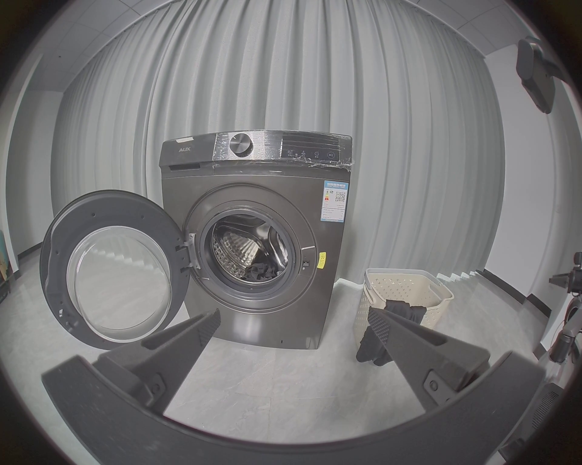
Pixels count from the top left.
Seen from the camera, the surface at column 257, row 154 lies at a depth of 38.2cm.
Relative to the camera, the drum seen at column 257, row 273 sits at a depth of 65.3cm.
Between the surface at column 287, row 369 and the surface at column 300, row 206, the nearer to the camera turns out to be the surface at column 300, row 206.
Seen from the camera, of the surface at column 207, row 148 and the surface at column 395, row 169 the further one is the surface at column 395, row 169.
